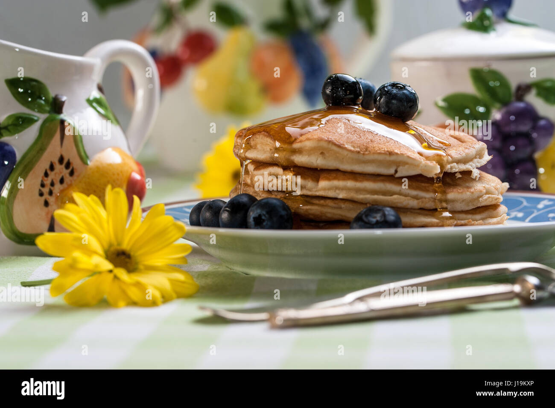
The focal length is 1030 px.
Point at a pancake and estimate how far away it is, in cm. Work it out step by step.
Position in the image: (354, 207)
Edges: (230, 194), (505, 218)
Apparent span = sqrt((505 - 230)^2 + (218 - 194)^2) = 276 px
Actual span: about 9.9 cm
Depth = focal length * actual span / apparent span = 1030 * 9.9 / 276 = 36.9 cm
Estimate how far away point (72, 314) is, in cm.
33.0
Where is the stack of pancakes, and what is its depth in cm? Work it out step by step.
Position in the image: (371, 175)
Edges: (238, 157), (506, 189)
Apparent span = sqrt((506 - 238)^2 + (189 - 157)^2) = 270 px
Actual span: about 9.7 cm
Depth = focal length * actual span / apparent span = 1030 * 9.7 / 270 = 37.0 cm
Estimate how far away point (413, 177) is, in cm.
37.0
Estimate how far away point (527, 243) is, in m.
0.35
